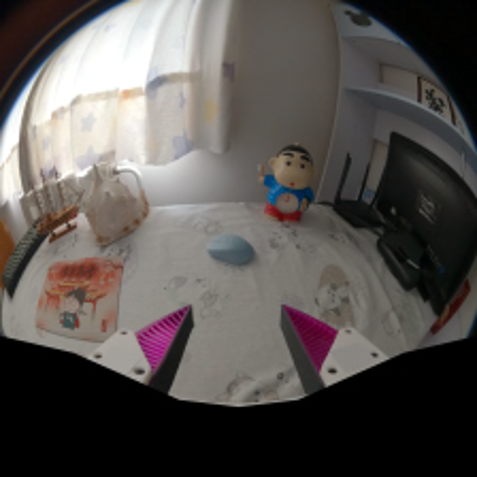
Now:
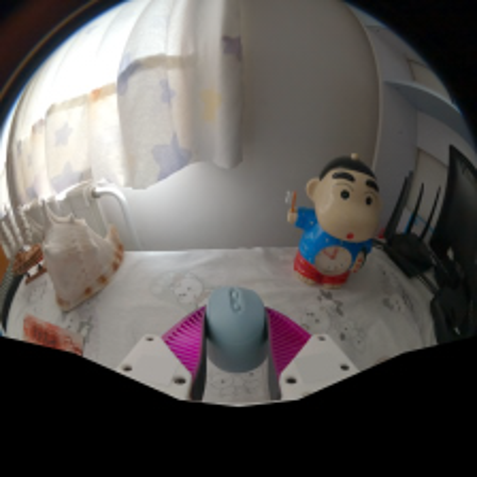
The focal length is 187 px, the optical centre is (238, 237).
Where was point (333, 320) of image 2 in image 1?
[290, 238]
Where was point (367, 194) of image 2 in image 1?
[301, 163]
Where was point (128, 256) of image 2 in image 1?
[152, 209]
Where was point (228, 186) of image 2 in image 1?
[219, 167]
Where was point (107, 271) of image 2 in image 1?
[140, 217]
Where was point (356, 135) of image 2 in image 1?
[315, 130]
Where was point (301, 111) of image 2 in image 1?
[272, 114]
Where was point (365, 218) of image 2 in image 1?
[300, 175]
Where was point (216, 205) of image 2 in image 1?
[209, 181]
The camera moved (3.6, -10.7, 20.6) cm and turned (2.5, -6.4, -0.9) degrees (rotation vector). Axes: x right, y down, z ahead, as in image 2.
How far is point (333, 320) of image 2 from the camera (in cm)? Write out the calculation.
Match in image 1: (290, 238)
Lens distortion: too large to triangulate
Estimated depth ≈ 24.8 cm
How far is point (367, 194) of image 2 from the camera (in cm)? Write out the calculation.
Match in image 1: (301, 163)
Lens distortion: too large to triangulate
Estimated depth ≈ 19.3 cm
